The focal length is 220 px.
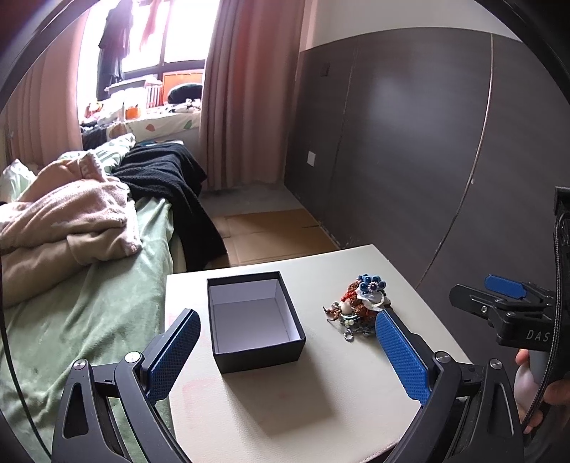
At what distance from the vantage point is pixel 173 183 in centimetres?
62.6

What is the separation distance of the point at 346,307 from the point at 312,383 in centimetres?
12.7

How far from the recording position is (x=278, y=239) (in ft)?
3.970

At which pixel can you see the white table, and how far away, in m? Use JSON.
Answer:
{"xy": [285, 409], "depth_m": 0.202}

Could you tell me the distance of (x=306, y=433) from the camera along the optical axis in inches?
7.00

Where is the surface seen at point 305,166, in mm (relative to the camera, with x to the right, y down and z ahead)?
(131, -554, 1431)

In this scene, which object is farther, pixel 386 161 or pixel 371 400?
pixel 386 161

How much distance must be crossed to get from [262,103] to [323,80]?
0.470 meters

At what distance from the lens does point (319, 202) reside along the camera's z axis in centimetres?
134.4

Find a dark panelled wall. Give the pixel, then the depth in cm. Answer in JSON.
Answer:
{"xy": [409, 142], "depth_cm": 65.0}

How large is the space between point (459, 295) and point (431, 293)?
670 millimetres

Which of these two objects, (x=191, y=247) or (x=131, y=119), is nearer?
(x=191, y=247)

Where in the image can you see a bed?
(89, 285)

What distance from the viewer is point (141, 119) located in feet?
3.638

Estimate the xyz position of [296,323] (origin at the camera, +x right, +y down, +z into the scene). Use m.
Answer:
(0.011, 0.089, 0.249)

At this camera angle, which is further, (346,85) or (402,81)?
(346,85)

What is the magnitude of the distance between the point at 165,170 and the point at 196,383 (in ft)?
2.484

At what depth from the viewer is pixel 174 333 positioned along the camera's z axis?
0.081 metres

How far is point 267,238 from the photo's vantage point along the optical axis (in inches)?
47.52

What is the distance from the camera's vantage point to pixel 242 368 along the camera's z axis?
23.0 cm
